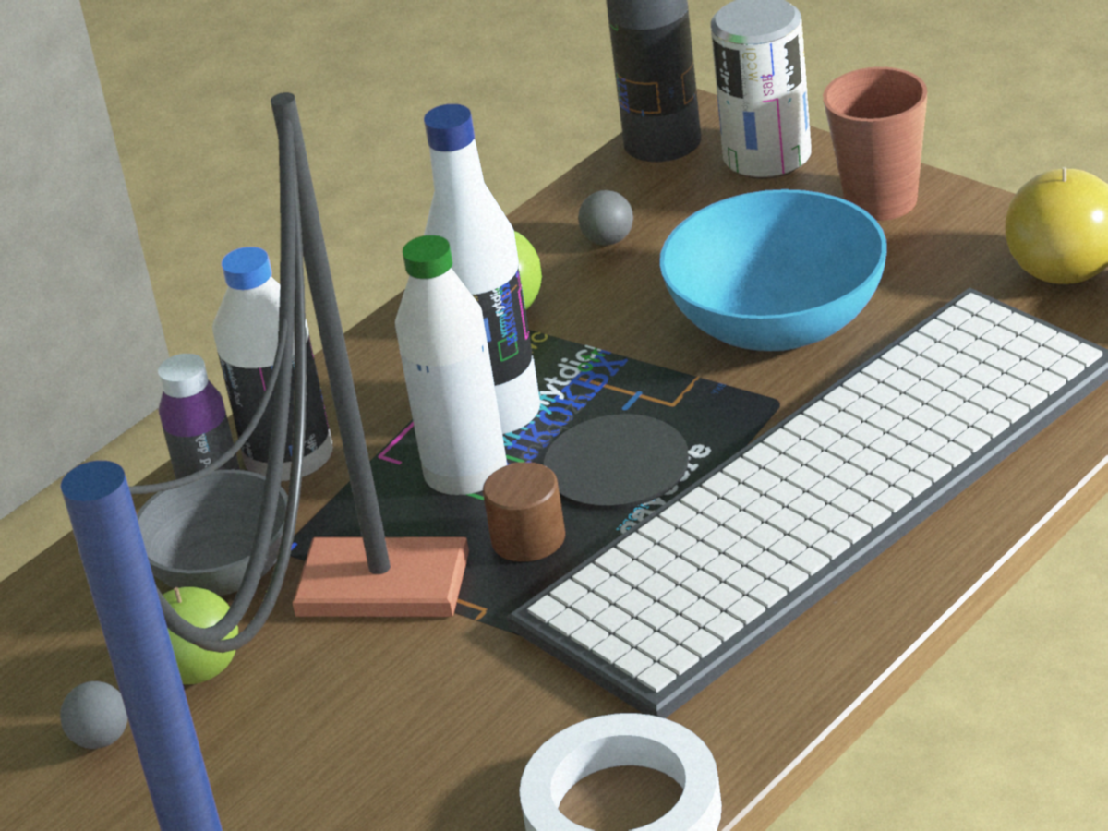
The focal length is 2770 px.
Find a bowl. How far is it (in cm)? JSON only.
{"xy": [774, 267], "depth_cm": 195.1}
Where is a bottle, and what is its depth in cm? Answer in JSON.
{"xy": [482, 258], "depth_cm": 176.9}
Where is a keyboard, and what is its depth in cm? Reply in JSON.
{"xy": [810, 502], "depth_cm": 173.0}
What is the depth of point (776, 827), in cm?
281.9
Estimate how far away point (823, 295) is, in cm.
192.6
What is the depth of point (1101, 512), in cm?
314.7
